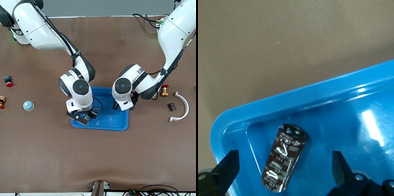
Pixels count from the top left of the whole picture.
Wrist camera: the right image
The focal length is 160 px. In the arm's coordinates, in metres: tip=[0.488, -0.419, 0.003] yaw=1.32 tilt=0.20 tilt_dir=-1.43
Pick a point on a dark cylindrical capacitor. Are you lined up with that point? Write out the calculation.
Dark cylindrical capacitor: at (284, 157)
Spot straight below the gripper: (285, 159)
Error right in the image: about 0.004 m
Error up in the image: about 0.014 m
Image right, in the arm's axes = (cos(yaw), sin(yaw)) = (cos(1.32), sin(1.32)) = (0.248, 0.969)
Image up, in the arm's axes = (-sin(yaw), cos(yaw)) = (-0.969, 0.248)
Move = error right * image right + error up * image up = 0.004 * (0.248, 0.969) + 0.014 * (-0.969, 0.248) = (-0.013, 0.007) m
Goal = tip + move = (0.488, -0.419) + (-0.013, 0.007) = (0.475, -0.412) m
Length of the move = sqrt((-0.013)^2 + 0.007^2) = 0.015 m
Lined up (within 0.02 m)? 0.015 < 0.02, so yes
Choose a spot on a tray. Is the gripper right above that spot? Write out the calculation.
Tray: at (327, 87)
Spot straight below the gripper: (285, 159)
Error right in the image: about 0.041 m
Error up in the image: about 0.078 m
Image right, in the arm's axes = (cos(yaw), sin(yaw)) = (cos(1.32), sin(1.32)) = (0.248, 0.969)
Image up, in the arm's axes = (-sin(yaw), cos(yaw)) = (-0.969, 0.248)
Move = error right * image right + error up * image up = 0.041 * (0.248, 0.969) + 0.078 * (-0.969, 0.248) = (-0.065, 0.059) m
Goal = tip + move = (0.488, -0.419) + (-0.065, 0.059) = (0.423, -0.360) m
Length of the move = sqrt((-0.065)^2 + 0.059^2) = 0.088 m
Lined up (within 0.02 m)? 0.088 >= 0.02, so no
